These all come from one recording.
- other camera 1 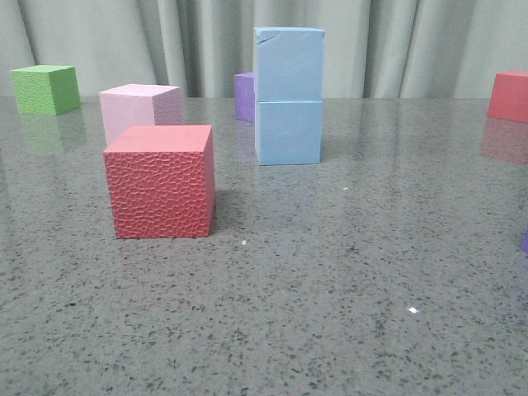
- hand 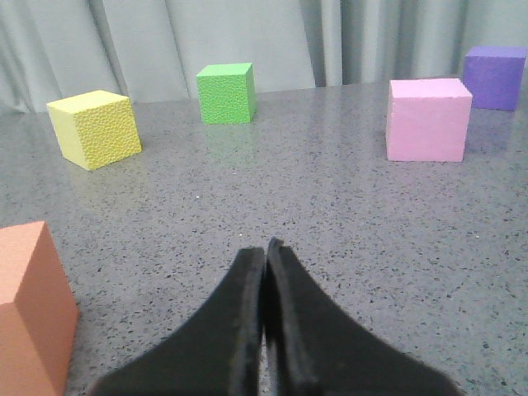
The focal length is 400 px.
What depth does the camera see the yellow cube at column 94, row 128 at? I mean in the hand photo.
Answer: ~0.395 m
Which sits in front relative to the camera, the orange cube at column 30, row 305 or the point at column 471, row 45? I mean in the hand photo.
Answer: the orange cube at column 30, row 305
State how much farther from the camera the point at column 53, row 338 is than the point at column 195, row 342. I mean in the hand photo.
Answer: ~0.116 m
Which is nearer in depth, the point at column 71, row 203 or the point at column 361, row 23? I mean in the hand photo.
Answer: the point at column 71, row 203
